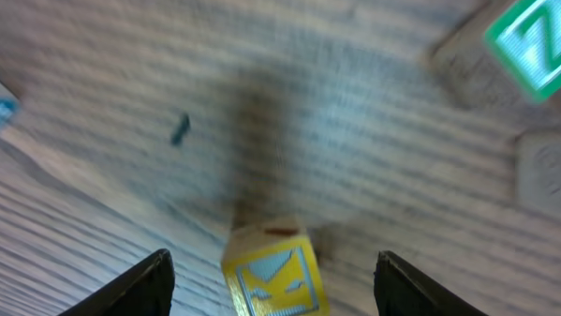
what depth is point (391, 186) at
~129 millimetres.
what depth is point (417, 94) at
~126 millimetres.
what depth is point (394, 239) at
~131 millimetres.
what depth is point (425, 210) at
~131 millimetres.
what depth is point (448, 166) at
~129 millimetres.
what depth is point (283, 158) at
~126 millimetres.
